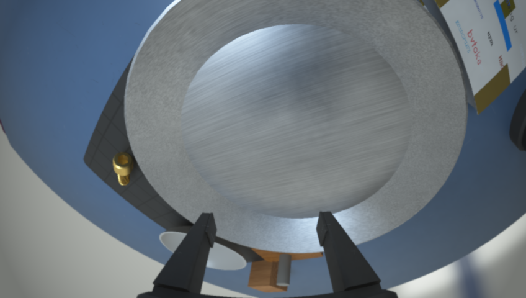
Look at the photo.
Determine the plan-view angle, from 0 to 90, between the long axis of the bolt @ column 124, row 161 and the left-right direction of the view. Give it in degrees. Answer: 61
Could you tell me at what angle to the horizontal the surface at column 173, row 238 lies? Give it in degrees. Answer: 43
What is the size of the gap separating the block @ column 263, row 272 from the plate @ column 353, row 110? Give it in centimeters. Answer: 11.9
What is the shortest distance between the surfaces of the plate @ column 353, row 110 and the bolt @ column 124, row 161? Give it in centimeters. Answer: 4.5
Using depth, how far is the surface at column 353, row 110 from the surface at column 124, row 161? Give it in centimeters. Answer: 24.0
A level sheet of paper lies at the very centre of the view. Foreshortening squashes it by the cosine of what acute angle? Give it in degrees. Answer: 40
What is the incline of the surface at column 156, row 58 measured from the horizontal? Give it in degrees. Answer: 42
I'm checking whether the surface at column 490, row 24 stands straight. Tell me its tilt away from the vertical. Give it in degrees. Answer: 90
